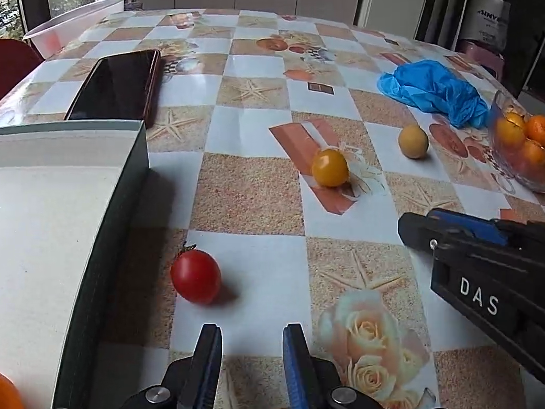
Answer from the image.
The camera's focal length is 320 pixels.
Checking: how far is the loose red tomato from my camera right now in centimetres? Round it.
13
I'm wondering whether the loose red tomato is less wide than 4 cm. (Y/N)
Y
Tell me which of the white tub and the grey box is more distant from the lens.
white tub
